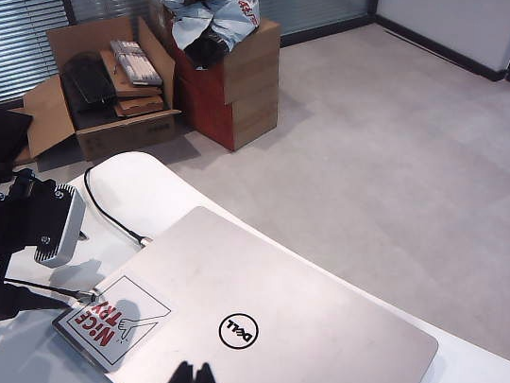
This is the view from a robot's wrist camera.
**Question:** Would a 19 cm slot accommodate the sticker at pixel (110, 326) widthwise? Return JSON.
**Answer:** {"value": true}

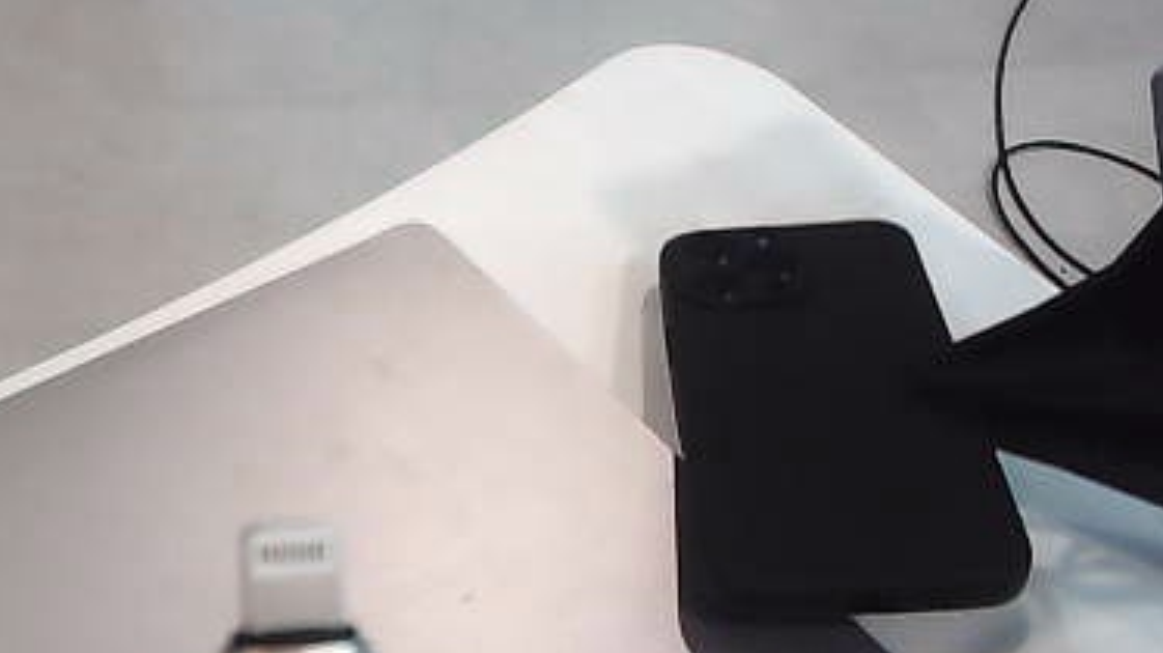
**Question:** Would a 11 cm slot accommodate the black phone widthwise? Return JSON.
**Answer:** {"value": true}

